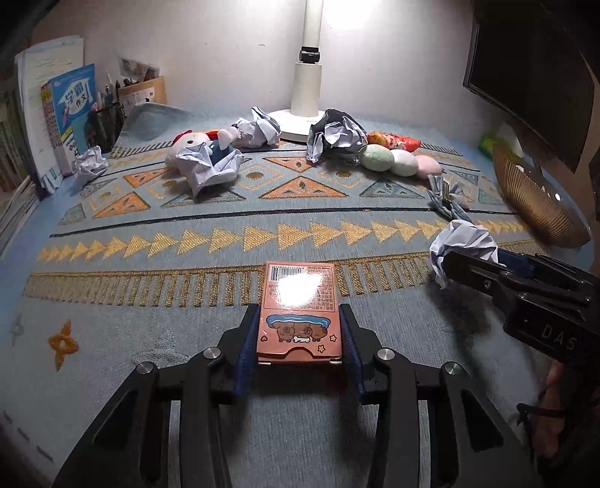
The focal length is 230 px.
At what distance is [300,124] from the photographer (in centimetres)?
31.5

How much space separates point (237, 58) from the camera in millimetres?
305

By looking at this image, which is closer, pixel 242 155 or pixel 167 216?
pixel 167 216

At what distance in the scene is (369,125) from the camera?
39.5cm

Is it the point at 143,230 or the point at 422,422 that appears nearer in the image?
the point at 422,422

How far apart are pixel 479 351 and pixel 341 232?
0.476 feet

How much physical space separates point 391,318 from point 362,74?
45.6cm

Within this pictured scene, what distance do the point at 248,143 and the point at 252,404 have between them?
0.900ft

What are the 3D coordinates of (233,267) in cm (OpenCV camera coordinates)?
(-4.4, 1.1, 15.3)

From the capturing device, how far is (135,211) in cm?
18.9

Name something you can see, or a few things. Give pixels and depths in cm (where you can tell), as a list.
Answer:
- pink card box (299,308): 10.9 cm
- ribbed gold bowl (533,203)
- pastel dumpling plush (398,161): 23.8 cm
- pen holder (105,124)
- Hello Kitty plush (195,146): 20.4 cm
- dark monitor (525,75)

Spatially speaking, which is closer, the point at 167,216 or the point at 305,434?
the point at 305,434

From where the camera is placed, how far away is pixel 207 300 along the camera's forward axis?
0.135m

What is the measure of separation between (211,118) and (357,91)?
298 mm

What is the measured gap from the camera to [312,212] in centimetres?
19.8

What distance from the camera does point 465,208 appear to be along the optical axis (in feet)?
0.753

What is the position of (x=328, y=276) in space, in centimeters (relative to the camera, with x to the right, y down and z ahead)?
(1.6, 1.4, 12.2)

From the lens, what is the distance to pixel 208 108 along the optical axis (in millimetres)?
365
